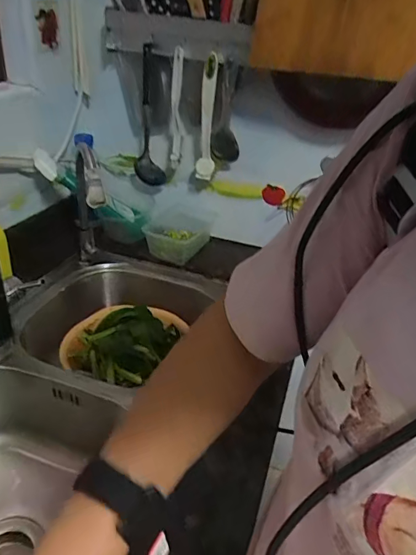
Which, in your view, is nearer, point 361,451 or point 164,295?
point 361,451

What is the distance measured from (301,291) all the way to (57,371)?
0.540 metres

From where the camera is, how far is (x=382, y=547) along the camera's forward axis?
0.164 m

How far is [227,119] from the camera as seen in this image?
3.344 feet

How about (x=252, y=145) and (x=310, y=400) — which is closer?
(x=310, y=400)

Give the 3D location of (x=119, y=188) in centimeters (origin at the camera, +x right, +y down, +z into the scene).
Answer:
(-21.7, -21.7, 106.7)

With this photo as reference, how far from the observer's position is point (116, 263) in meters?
1.013

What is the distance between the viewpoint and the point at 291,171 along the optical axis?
3.683 feet

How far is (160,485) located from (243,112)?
34.90 inches

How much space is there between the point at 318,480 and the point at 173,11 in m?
1.053

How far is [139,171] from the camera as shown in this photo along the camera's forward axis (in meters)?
1.082

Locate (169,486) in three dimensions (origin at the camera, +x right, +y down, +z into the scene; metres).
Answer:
(-0.028, 0.148, 0.309)

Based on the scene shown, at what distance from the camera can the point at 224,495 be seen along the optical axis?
520mm

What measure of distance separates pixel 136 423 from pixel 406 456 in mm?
205

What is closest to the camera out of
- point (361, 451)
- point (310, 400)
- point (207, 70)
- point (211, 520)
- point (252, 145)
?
point (361, 451)

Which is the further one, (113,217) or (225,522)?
(113,217)

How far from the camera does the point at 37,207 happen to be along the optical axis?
3.368 ft

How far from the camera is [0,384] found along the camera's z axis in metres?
0.709

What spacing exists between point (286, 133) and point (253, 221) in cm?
23.2

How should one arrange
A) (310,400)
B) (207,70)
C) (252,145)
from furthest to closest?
(252,145) → (207,70) → (310,400)

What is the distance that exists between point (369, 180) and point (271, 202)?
0.859 meters

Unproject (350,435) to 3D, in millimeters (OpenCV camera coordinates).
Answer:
(61, 67, 186)

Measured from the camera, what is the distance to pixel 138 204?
1.123m
